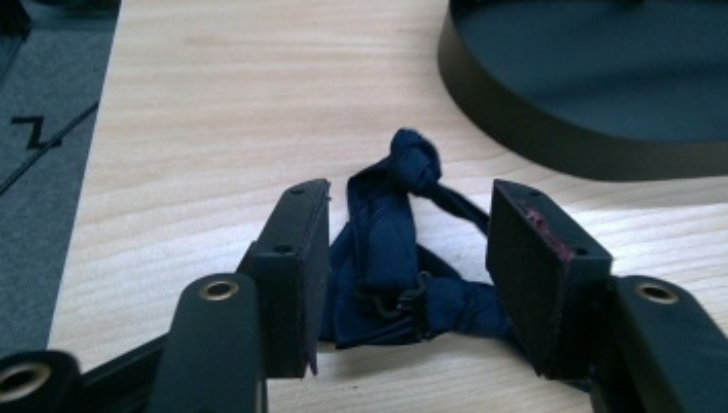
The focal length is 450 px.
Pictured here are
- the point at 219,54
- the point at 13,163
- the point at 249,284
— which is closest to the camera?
the point at 249,284

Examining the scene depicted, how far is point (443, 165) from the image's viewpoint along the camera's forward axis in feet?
0.662

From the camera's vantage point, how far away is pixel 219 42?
0.235 m

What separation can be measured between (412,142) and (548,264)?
88 mm

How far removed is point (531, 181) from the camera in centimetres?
20.1

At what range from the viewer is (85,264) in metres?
0.164

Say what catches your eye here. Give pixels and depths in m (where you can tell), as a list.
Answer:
- dark blue bow tie (395, 253)
- black tray (552, 140): 0.191 m

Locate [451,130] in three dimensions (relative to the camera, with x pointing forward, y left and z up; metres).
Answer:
(0.214, -0.042, 0.037)

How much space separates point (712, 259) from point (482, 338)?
11.1cm

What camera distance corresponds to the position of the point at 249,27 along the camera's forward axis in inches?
9.61

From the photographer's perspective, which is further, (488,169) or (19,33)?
(19,33)

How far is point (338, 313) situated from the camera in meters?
0.150

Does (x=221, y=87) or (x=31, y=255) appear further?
(x=31, y=255)

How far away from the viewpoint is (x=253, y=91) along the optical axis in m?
0.218

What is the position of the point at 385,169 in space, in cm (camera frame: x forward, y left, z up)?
(17.2, -0.8, 1.4)

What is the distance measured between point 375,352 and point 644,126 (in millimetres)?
181

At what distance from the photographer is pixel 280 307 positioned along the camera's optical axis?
0.077 metres

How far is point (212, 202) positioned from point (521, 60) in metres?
0.180
